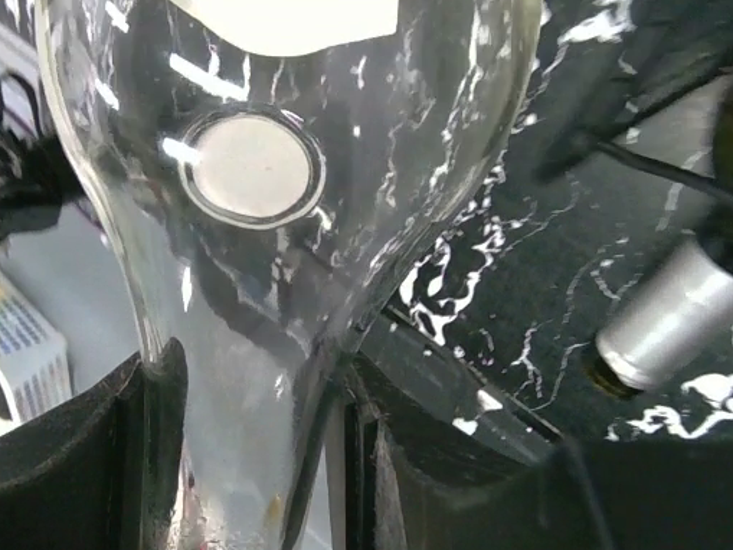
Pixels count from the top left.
Q: Give me the depth of the spot at pixel <301, 382>.
A: I'd estimate 0.095 metres.
Q: Measure the straight-line distance from the spot at pixel <187, 280> to the spot at pixel <303, 268>.
A: Looks like 0.017 metres.
Q: Is the spot at pixel <536, 336> set back farther from the camera than the spot at pixel <32, 79>? Answer yes or no.
A: no
